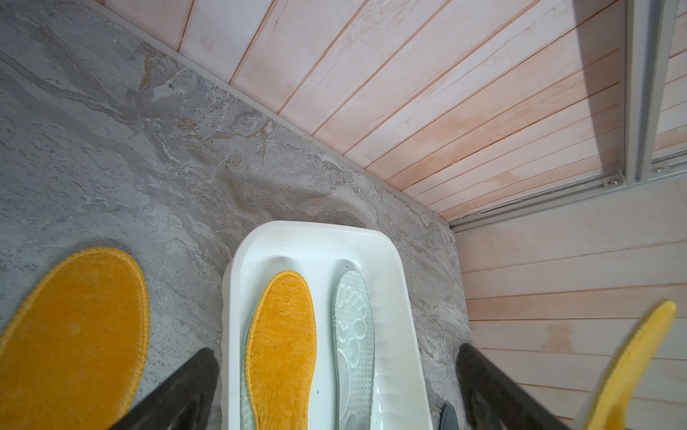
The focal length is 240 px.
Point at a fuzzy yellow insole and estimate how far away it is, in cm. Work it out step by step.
Pixel: (282, 336)
Edge pixels: (245, 350), (316, 350)
Size in pixels = 316 - 245 = 71 px
Actual size ≈ 7.5 cm
Depth = focal length · actual size / size in pixels = 240 · 7.5 / 71 = 25.4 cm
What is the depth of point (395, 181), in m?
0.550
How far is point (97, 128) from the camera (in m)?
0.212
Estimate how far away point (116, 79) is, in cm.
23.1
